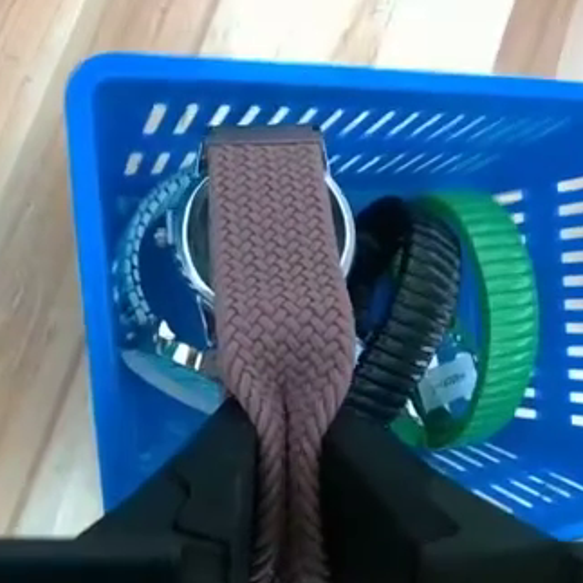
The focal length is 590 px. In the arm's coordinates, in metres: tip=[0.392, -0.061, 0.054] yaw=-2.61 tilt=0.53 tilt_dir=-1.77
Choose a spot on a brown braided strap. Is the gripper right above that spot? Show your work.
Brown braided strap: pixel (271, 284)
Where the gripper would land: (180, 390)
Error right in the image ≈ -0.008 m, after correcting for the viewing angle (in raw pixels, the point is right of the landing spot)
Error up in the image ≈ 0.023 m
Image right, in the arm's axes = (cos(yaw), sin(yaw)) = (cos(-2.61), sin(-2.61)) = (-0.862, -0.507)
Image up, in the arm's axes = (-sin(yaw), cos(yaw)) = (0.507, -0.862)
Move = error right * image right + error up * image up = -0.008 * (-0.862, -0.507) + 0.023 * (0.507, -0.862) = (0.019, -0.016) m
Target = tip + move = (0.392, -0.061) + (0.019, -0.016) = (0.411, -0.077) m
Distance to move = sqrt(0.019^2 + (-0.016)^2) = 0.025 m
Lined up (within 0.02 m)? 0.025 >= 0.02, so no
